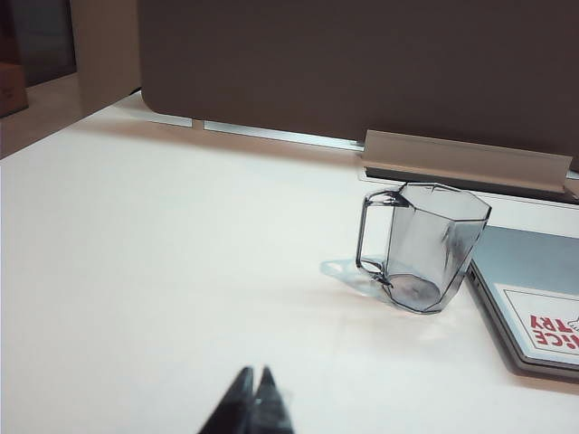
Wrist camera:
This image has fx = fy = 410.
### Viewed in portrait after a clockwise quarter-turn, does the cup lie toward the top or bottom?
bottom

### If this photo were rotated 90 degrees counterclockwise, would the laptop be below or above the handle?
above

### Does the laptop sit sideways between the handle and the image's left edge?
no

### Which is safer from a crop that removes the bottom part of the photo, the laptop or the handle?
the handle

